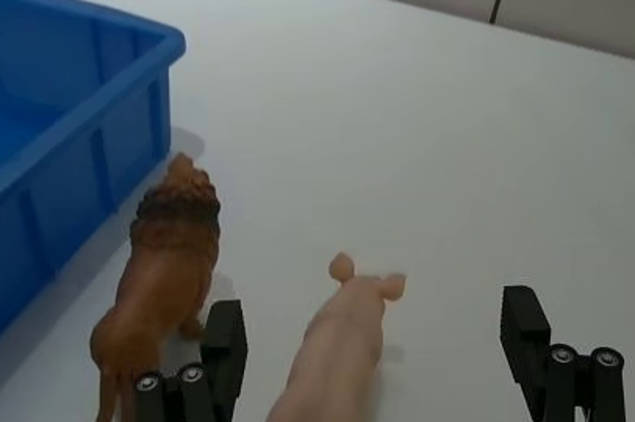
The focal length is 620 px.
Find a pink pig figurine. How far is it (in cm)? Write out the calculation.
Location: (321, 410)
Opposite edges: (297, 354), (372, 382)
Size in pixels = √((372 − 297)² + (382 − 354)²) = 80 px
True size ≈ 2.8 cm
Distance from the camera = focal length × true size ÷ size in pixels = 620 × 2.8 ÷ 80 = 21.7 cm
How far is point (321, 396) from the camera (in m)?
0.203
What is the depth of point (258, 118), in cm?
38.6
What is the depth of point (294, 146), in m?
0.370
